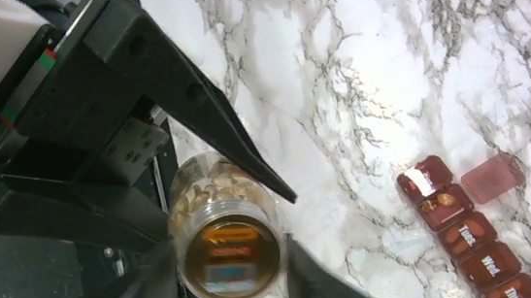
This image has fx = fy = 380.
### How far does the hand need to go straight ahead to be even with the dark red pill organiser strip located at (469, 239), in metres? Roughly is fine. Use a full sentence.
The dark red pill organiser strip located at (469, 239) lies ahead of the gripper tips, along the gripper axis, by 0.09 metres.

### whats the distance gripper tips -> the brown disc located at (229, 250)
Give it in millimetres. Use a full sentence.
Distance from the claw tips to the brown disc located at (229, 250) is estimated at 10 millimetres.

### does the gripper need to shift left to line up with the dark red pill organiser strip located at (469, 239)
no

